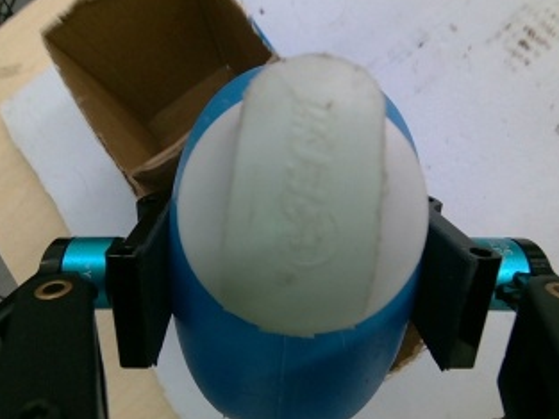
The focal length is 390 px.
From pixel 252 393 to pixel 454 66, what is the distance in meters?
0.35

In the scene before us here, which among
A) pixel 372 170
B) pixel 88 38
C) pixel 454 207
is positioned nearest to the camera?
pixel 372 170

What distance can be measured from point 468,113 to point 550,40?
0.09 metres

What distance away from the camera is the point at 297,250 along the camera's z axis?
65mm

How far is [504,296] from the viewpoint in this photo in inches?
3.27

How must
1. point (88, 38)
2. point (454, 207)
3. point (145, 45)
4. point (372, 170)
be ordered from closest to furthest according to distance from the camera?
point (372, 170), point (88, 38), point (145, 45), point (454, 207)

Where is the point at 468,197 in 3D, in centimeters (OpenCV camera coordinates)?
(16.0, -1.1, 34.1)

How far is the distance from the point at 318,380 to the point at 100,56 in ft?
0.80

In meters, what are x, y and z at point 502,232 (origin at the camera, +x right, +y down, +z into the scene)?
(0.186, 0.019, 0.338)

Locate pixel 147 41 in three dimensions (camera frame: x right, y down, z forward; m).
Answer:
(-0.091, -0.115, 0.257)

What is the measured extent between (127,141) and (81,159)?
16.2cm

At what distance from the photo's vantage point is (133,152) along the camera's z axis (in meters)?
0.22

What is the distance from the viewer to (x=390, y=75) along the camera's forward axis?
0.35 m

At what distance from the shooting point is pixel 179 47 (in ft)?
0.93

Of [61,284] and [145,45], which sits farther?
[145,45]

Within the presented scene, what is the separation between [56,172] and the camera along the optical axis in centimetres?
35.6

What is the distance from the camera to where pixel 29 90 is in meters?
0.36

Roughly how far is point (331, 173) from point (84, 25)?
0.718 feet

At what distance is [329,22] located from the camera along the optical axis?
0.36 meters

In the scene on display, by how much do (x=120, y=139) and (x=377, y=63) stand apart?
245mm

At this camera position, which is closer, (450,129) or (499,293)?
(499,293)

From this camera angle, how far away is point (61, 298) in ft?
0.21

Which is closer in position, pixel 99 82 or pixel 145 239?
pixel 145 239
